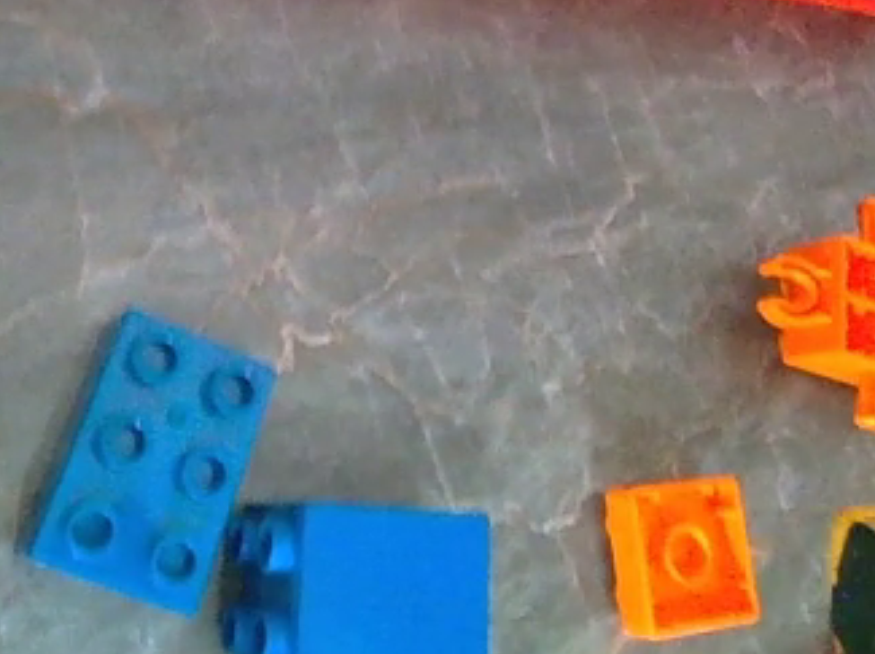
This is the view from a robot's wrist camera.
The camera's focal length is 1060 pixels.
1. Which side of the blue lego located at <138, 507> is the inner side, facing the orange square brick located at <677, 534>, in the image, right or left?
right
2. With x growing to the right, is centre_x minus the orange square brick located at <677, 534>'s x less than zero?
yes
